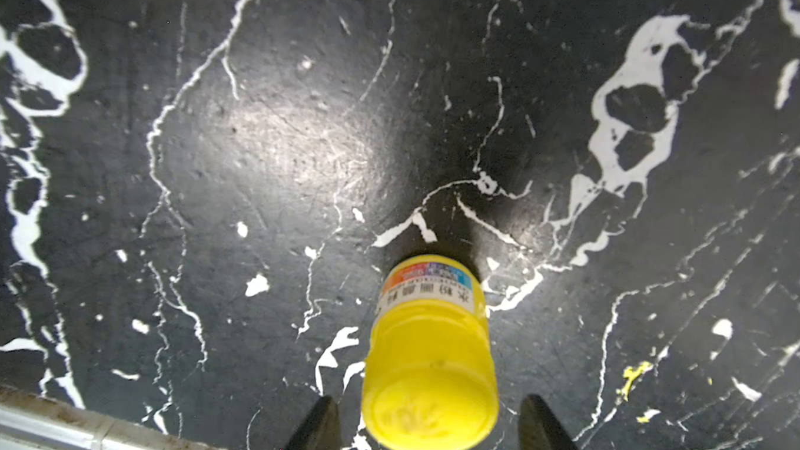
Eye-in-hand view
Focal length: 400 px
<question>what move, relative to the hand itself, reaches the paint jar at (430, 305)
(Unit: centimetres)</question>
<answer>About 0.1 cm to the left, 1.8 cm up and 1.6 cm forward.</answer>
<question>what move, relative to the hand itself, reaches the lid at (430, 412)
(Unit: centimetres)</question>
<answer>About 0.1 cm to the left, 0.5 cm up and 0.3 cm back.</answer>
